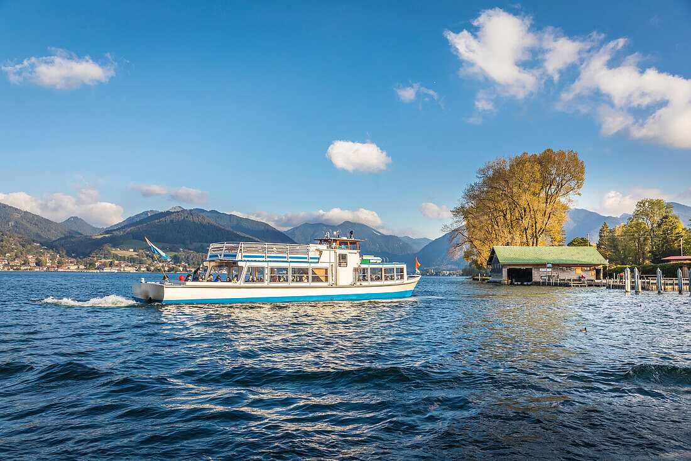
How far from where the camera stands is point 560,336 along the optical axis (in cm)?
1719

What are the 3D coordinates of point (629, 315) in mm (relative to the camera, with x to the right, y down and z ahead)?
(18927, 5647, 25234)

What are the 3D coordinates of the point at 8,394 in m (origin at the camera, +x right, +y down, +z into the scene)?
(-8.35, 4.06, 9.39)

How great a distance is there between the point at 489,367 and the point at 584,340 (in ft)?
24.2

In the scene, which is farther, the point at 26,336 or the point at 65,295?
the point at 65,295

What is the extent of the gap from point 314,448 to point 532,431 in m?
4.13

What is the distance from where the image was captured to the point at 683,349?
46.8ft

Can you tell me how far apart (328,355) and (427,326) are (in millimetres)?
8962

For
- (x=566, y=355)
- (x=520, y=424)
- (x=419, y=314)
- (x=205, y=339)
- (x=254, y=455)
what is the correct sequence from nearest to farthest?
(x=254, y=455) → (x=520, y=424) → (x=566, y=355) → (x=205, y=339) → (x=419, y=314)

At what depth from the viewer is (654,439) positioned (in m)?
6.81

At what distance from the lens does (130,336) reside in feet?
57.8

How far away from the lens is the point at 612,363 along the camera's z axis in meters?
12.3

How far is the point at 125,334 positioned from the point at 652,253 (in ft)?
310

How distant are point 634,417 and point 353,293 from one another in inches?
1012

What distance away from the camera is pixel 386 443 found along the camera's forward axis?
6734 millimetres

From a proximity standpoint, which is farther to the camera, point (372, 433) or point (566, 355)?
point (566, 355)

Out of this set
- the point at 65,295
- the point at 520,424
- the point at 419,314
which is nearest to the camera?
the point at 520,424

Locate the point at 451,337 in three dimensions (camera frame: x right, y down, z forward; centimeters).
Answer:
(489, 493, 1750)

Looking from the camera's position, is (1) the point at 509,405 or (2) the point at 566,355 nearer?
(1) the point at 509,405

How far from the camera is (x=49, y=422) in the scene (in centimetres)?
758

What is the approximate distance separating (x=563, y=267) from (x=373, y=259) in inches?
1608

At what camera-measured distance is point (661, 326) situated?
66.8 feet

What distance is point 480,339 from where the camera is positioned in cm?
1678
